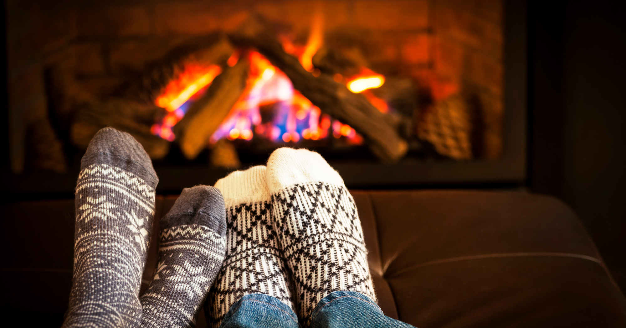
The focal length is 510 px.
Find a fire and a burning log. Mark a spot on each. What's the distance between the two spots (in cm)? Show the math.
Fire: pixel (268, 98), depth ~ 116.1 cm
Burning log: pixel (327, 93), depth ~ 106.9 cm
Difference across the image ~ 13.2 cm
Depth difference = 116.1 - 106.9 = 9.2 cm
Straight-line distance = sqrt(difference across the image**2 + depth difference**2) = sqrt(13.2**2 + 9.2**2) = 16.1 cm
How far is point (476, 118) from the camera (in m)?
1.184
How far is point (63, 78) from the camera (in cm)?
112.6
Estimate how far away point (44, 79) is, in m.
1.120
